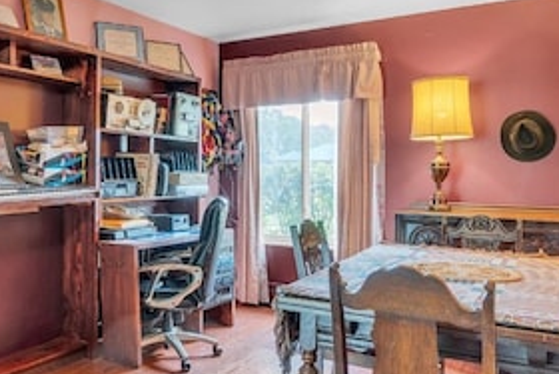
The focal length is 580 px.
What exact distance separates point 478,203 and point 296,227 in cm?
221

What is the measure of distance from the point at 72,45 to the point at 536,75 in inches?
119

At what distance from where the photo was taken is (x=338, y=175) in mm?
4756

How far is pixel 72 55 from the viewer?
3.24 meters

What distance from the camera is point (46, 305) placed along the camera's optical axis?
3.34m

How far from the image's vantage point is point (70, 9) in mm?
3448

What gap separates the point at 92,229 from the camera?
3347 millimetres

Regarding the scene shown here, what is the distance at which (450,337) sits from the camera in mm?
2063

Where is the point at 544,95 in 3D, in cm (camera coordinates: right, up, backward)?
(164, 60, -431)

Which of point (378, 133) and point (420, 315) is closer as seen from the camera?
point (420, 315)

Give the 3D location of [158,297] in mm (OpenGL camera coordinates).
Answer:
(-748, -677, -3471)

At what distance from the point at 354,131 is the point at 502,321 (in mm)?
2962

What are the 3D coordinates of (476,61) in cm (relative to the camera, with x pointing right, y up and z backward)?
(129, 87, -445)

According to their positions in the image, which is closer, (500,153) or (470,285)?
(470,285)

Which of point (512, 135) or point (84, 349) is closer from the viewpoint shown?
point (84, 349)

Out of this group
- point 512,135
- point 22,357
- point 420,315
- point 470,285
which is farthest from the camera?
point 512,135

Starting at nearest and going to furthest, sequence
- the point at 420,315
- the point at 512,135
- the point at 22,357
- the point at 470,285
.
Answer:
the point at 420,315 < the point at 470,285 < the point at 22,357 < the point at 512,135

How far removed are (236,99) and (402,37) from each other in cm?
136

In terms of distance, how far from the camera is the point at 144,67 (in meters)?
3.76

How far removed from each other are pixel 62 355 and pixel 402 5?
10.8ft

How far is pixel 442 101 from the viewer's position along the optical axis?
4134mm

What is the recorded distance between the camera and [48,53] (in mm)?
3152

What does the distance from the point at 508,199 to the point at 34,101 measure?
3.21 meters
